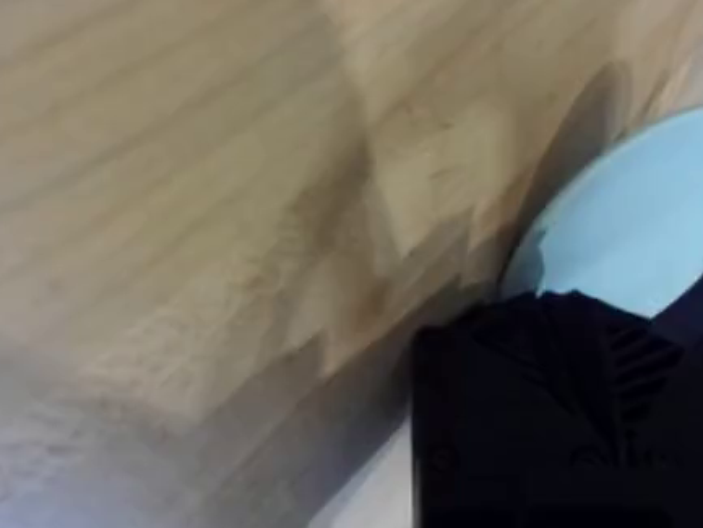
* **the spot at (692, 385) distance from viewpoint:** 0.14 metres
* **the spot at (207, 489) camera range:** 0.11 metres
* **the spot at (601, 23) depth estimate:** 0.16 metres
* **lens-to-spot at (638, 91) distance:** 0.23 metres
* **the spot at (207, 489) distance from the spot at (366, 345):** 0.04 metres
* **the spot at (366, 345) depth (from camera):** 0.13 metres
